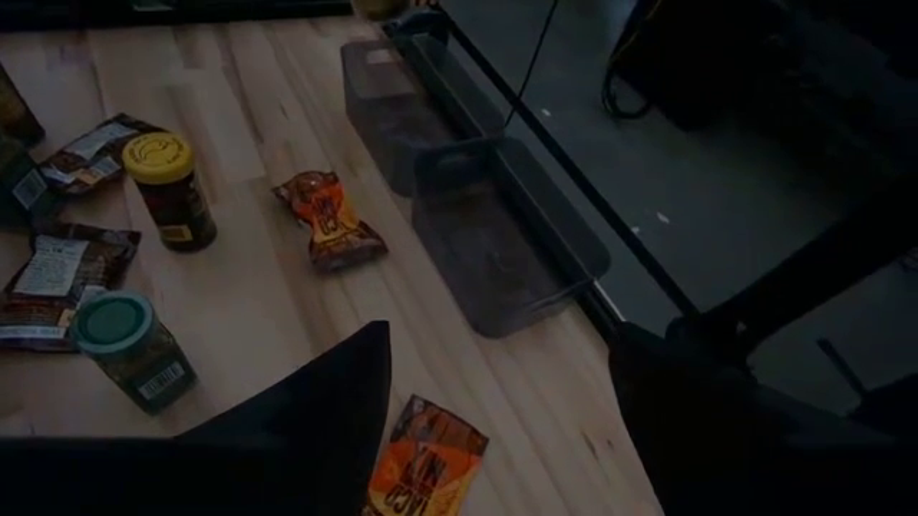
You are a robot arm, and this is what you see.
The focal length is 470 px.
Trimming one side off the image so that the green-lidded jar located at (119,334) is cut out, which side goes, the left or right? left
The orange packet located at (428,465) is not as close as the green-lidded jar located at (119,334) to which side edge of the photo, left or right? left
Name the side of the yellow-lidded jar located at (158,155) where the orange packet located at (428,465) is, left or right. right
